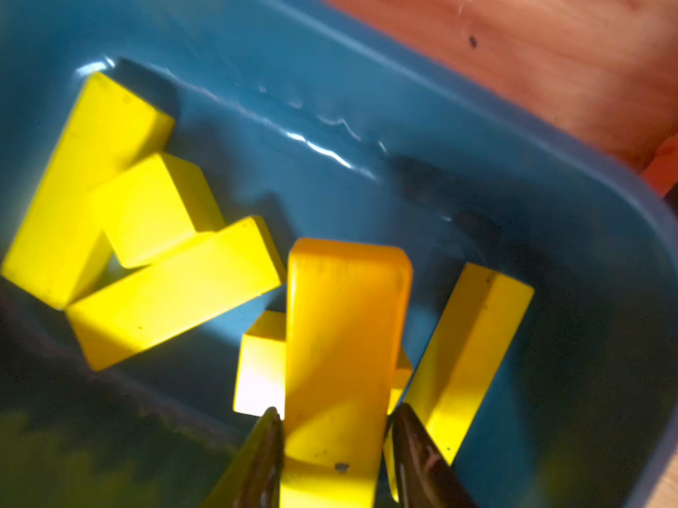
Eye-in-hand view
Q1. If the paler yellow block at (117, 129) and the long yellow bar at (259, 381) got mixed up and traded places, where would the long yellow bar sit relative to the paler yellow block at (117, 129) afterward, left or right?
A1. left

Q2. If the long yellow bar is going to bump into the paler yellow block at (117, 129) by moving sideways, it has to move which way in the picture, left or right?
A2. left

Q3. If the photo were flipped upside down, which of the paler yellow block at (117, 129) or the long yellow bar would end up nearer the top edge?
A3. the long yellow bar

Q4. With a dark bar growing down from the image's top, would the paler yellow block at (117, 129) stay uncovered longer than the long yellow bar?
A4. no

